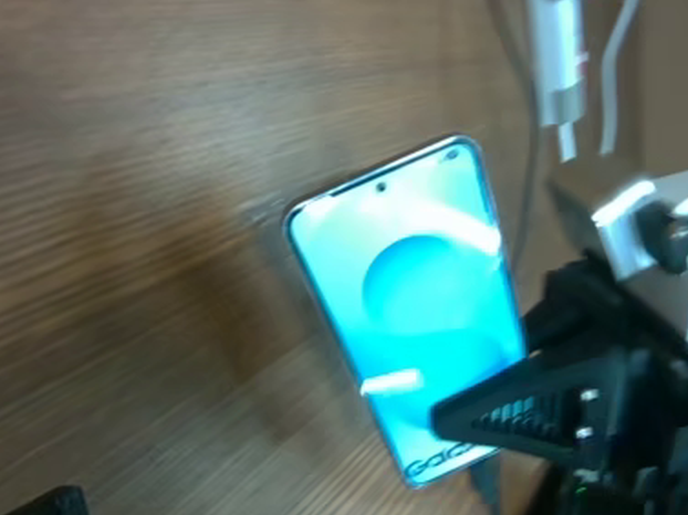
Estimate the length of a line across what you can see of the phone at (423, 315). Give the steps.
Physical size ≈ 6.7 cm
Edge pixels: (344, 351), (507, 278)
Size in the image = √((507 − 344)² + (351 − 278)²) = 179 px
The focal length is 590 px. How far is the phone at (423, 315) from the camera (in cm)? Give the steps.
Distance from the camera = focal length × physical size / size in the image = 590 × 6.7 / 179 = 22.1 cm
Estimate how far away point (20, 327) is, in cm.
16.4
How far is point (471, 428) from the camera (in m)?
0.243
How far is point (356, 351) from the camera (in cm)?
22.6
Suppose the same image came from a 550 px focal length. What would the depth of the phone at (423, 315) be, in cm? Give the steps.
Distance from the camera = focal length × physical size / size in the image = 550 × 6.7 / 179 = 20.6 cm
